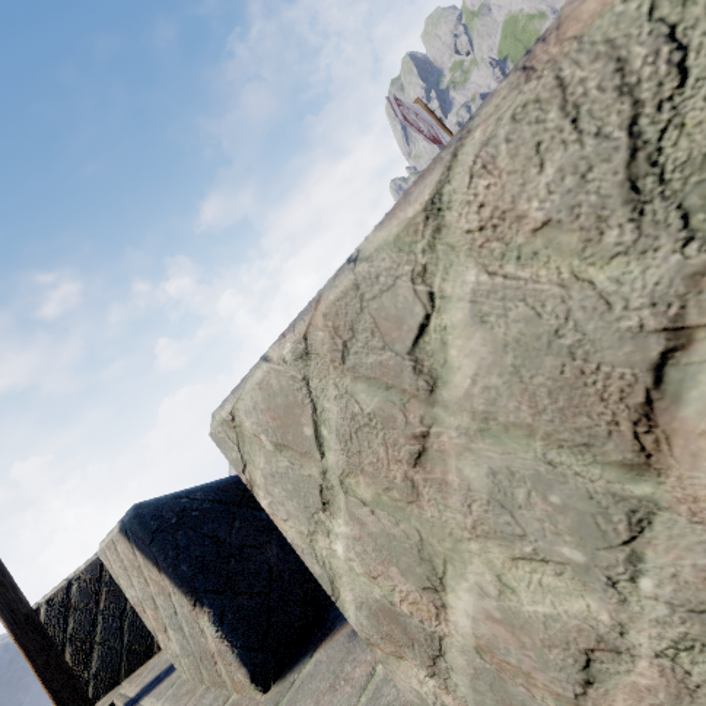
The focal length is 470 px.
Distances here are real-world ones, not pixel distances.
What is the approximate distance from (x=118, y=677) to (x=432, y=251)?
5.05 metres

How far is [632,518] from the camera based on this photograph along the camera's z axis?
62cm

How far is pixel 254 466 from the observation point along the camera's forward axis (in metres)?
1.17

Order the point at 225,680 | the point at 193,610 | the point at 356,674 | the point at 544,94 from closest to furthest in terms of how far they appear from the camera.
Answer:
1. the point at 544,94
2. the point at 356,674
3. the point at 193,610
4. the point at 225,680

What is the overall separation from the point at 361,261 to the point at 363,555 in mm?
669

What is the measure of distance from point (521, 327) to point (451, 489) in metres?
0.33

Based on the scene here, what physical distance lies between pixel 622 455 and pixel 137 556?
245cm

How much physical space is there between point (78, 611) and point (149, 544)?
2.87 m

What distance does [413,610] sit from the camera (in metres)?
1.03

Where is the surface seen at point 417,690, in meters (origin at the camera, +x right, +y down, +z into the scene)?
(0.15, 0.78, 1.19)

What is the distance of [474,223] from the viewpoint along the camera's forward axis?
55cm

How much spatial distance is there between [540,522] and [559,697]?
39 centimetres

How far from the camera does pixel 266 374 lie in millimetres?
958

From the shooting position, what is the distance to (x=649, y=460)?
0.57 m

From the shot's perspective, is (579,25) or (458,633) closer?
(579,25)

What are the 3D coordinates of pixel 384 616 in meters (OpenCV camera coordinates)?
(0.07, 0.59, 1.12)

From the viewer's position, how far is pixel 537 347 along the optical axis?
58 cm

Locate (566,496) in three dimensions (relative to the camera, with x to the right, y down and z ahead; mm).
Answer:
(282, 187, 665)

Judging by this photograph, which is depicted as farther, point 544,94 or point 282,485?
point 282,485

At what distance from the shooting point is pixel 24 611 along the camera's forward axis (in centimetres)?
338

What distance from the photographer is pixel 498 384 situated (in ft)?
2.10

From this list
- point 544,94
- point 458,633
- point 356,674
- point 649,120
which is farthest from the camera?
point 356,674

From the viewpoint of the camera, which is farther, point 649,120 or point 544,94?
point 544,94
